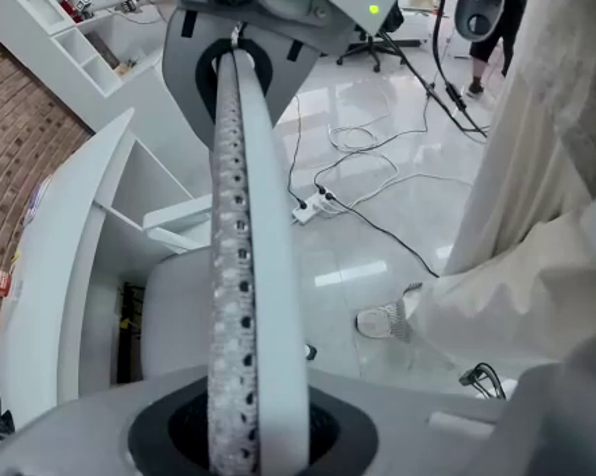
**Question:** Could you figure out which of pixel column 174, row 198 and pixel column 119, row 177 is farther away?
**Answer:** Pixel column 174, row 198.

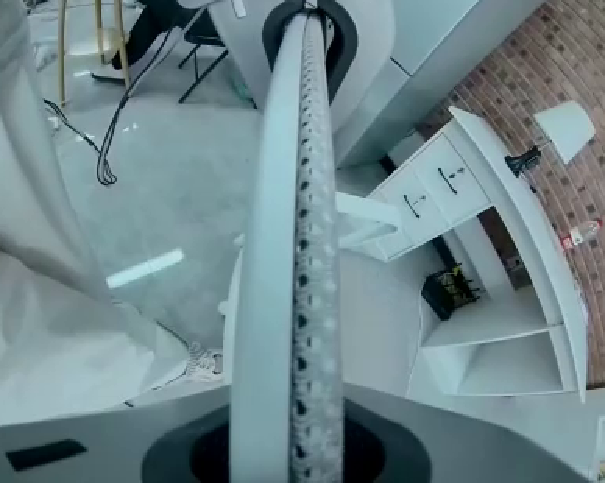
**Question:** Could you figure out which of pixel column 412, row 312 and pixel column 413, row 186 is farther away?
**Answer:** Pixel column 412, row 312.

